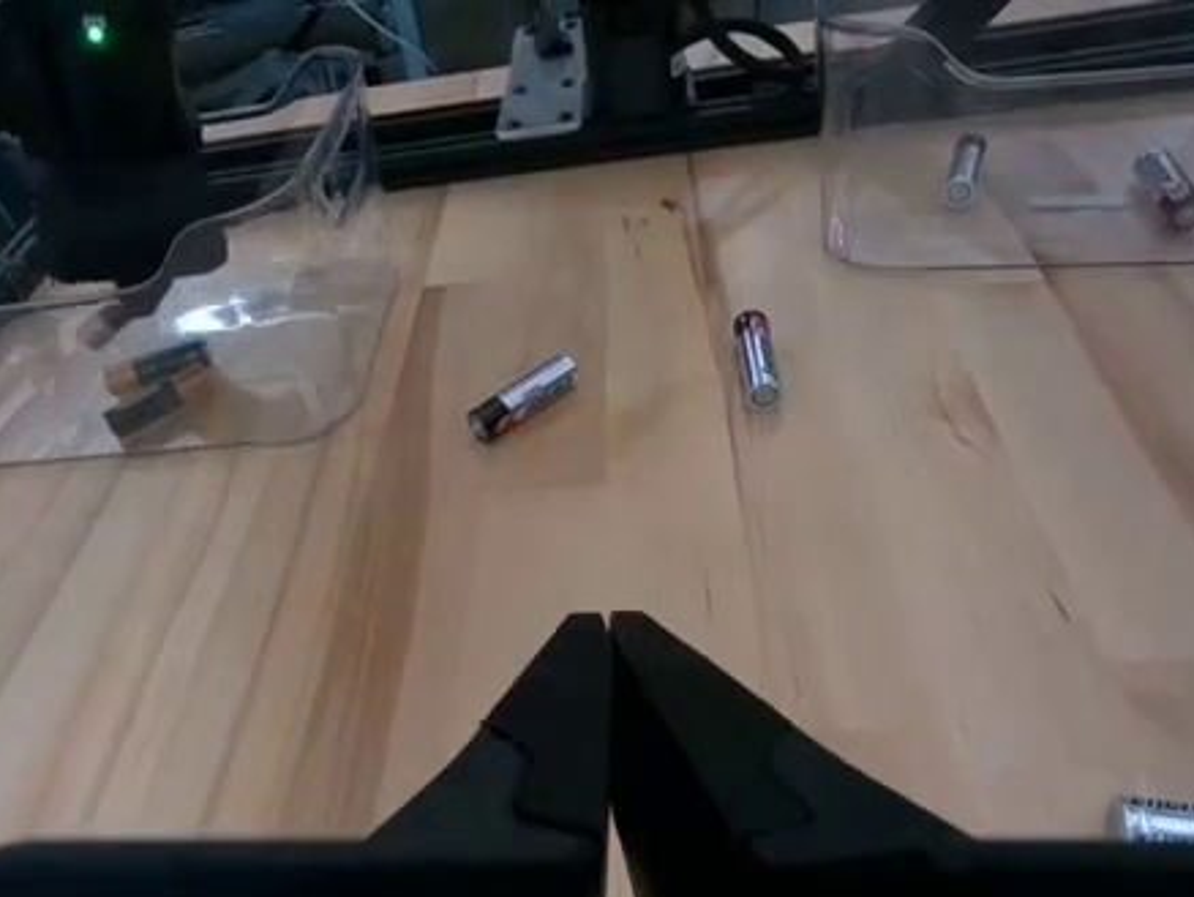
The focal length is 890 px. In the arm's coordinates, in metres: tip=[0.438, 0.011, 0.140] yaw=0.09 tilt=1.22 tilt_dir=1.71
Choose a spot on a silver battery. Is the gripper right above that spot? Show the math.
Silver battery: pixel (759, 363)
Going straight down, the gripper lands: below the picture
Gap right in the picture ≈ 0.067 m
Gap up in the picture ≈ 0.223 m
Picture right, in the arm's axes = (cos(yaw), sin(yaw)) = (cos(0.09), sin(0.09)) = (0.996, 0.090)
Picture up, in the arm's axes = (-sin(yaw), cos(yaw)) = (-0.090, 0.996)
Move = gap right * picture right + gap up * picture up = 0.067 * (0.996, 0.090) + 0.223 * (-0.090, 0.996) = (0.047, 0.228) m
New position = tip + move = (0.438, 0.011) + (0.047, 0.228) = (0.485, 0.239) m
Distance to move = sqrt(0.047^2 + 0.228^2) = 0.233 m
Lined up (within 0.02 m)? 0.233 >= 0.02, so no
